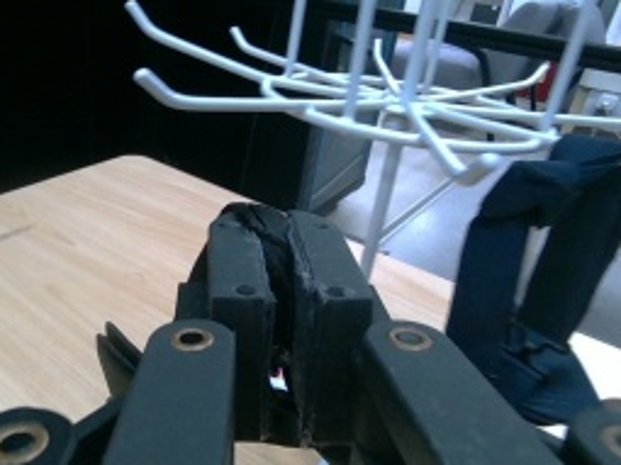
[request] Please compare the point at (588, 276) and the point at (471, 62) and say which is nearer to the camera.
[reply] the point at (588, 276)
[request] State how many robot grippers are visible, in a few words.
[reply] One gripper
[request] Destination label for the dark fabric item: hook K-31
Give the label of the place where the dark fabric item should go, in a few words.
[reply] Hook K-31
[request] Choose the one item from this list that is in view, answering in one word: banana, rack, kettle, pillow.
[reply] Rack
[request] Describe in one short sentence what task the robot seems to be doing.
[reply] The gripper seems to be hanging dark fabric items on a white rack.
